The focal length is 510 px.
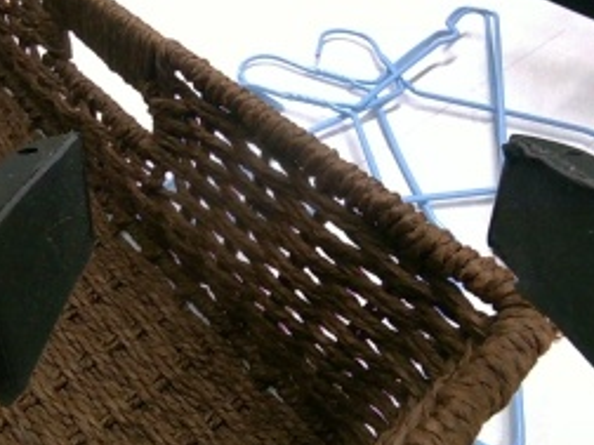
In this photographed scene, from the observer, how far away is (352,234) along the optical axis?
14.6 centimetres

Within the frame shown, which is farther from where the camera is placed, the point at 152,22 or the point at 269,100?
the point at 152,22

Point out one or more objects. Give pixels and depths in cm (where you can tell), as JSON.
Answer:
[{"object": "basket wall", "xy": [279, 196], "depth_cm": 16.4}, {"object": "hangers", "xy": [397, 76]}]

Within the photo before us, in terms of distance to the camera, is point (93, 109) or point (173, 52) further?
point (93, 109)

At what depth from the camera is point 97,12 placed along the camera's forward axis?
195mm

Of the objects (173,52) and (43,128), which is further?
(43,128)

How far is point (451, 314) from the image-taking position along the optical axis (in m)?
0.133

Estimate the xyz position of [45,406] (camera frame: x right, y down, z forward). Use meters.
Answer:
(-0.096, 0.071, 0.190)

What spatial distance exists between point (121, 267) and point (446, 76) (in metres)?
0.310

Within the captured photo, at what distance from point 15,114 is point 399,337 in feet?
0.872

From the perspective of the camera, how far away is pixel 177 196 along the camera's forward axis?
204mm

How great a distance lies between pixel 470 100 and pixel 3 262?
1.291 feet

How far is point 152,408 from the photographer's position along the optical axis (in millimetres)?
198

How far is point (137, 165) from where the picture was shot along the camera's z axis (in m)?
0.218

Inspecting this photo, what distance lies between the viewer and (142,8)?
412 millimetres

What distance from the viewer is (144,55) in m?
0.185

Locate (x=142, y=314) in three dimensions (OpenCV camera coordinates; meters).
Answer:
(-0.069, 0.041, 0.224)
